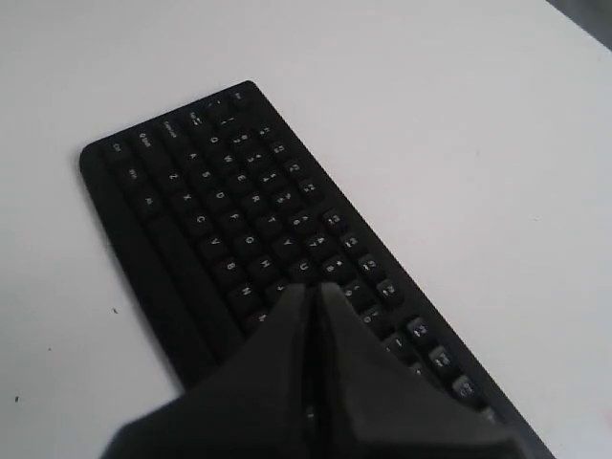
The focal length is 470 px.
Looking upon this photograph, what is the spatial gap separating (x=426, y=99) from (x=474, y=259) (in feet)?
0.50

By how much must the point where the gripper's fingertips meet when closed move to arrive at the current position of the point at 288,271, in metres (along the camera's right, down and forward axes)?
(-0.012, 0.004, 0.168)

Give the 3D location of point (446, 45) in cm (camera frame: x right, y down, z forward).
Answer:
(13.3, -15.6, 44.9)

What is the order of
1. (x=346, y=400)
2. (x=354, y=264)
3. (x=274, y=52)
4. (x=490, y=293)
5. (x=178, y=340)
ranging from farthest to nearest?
(x=274, y=52) → (x=490, y=293) → (x=354, y=264) → (x=178, y=340) → (x=346, y=400)

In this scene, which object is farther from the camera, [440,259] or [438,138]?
[438,138]

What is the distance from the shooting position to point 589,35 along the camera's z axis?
18.98 inches

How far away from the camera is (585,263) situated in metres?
0.34

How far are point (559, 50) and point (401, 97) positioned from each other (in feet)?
0.60

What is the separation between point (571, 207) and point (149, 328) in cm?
31.8

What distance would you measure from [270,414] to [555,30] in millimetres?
535

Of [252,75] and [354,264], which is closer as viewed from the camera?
[354,264]

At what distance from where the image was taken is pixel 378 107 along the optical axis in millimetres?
400

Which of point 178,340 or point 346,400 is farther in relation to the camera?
point 178,340

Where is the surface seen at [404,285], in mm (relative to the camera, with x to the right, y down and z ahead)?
(62, 47, 293)

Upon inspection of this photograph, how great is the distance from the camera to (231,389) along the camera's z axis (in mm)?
67

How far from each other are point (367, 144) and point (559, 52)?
9.35 inches

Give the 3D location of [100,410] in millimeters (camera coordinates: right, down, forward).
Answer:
(-110, 108, 257)

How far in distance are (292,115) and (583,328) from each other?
26.0cm

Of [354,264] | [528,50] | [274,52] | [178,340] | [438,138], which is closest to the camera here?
[178,340]

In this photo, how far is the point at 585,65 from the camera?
457 millimetres

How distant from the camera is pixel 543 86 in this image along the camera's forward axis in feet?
1.43

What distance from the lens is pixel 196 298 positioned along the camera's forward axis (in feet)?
0.90

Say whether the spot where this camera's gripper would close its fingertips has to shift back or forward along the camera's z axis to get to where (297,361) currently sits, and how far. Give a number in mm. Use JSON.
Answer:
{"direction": "back", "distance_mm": 42}

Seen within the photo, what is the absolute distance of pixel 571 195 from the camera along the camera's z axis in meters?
0.37

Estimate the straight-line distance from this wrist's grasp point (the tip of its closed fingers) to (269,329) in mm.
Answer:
32

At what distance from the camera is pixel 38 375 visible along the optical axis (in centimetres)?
26.3

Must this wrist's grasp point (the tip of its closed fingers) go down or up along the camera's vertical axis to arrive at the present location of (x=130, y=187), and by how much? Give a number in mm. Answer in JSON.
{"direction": "up", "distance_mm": 48}
